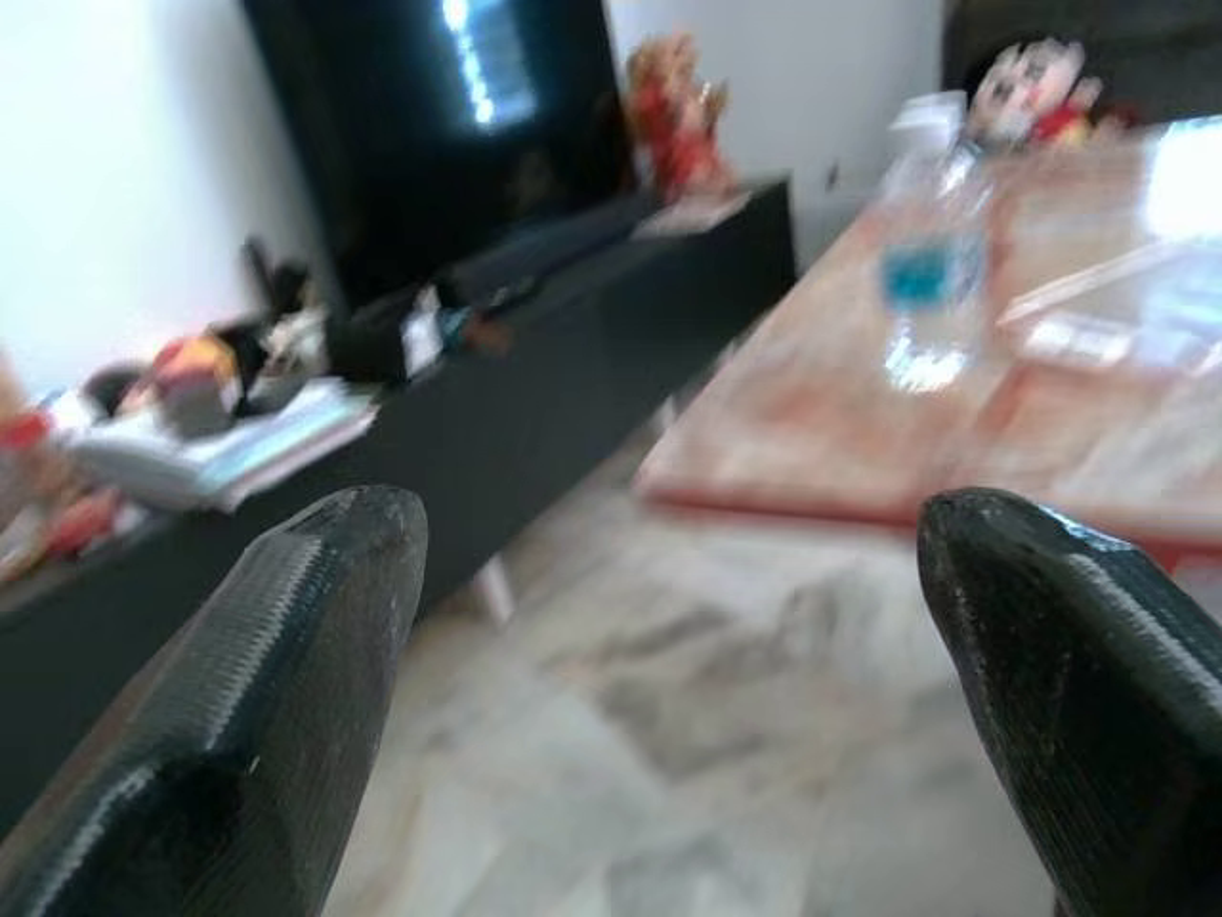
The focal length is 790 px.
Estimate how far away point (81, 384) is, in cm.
112.3
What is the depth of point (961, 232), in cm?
40.0
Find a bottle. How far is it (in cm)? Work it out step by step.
Location: (936, 190)
Opposite edges: (934, 96), (934, 390)
Span in pixels = 390 − 96 = 294 px
True span ≈ 14.9 cm
Distance = focal length × true span / span in pixels = 790 × 14.9 / 294 = 40.0 cm
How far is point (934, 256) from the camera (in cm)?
40.5
